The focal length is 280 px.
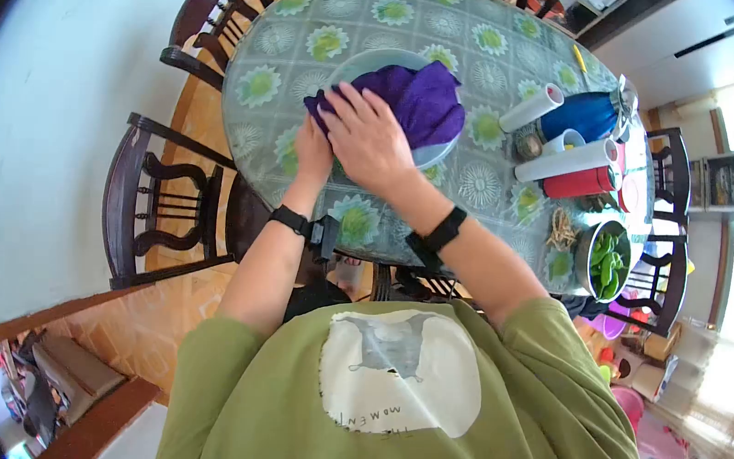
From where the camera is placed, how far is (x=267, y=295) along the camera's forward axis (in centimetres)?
34.4

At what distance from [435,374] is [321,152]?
339 millimetres

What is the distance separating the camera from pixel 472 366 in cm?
21.8

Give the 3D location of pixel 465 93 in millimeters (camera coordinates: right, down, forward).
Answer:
(243, -343, 617)

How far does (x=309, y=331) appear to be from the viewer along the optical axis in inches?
10.71

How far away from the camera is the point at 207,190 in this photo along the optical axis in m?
0.83

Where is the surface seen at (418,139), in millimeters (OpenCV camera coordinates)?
(74, -130, 389)

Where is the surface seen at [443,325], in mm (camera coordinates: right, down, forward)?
(84, 107, 292)

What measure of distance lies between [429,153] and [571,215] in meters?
0.48

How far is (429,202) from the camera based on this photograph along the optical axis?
0.36 m

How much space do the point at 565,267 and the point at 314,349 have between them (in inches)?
28.25

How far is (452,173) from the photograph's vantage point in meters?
0.62

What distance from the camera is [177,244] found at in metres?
0.77

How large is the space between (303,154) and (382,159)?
4.89 inches

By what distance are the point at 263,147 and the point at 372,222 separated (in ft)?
0.98

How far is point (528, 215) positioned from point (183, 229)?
1.54 metres

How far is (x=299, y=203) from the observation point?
1.296ft

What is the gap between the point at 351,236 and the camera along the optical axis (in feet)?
1.99
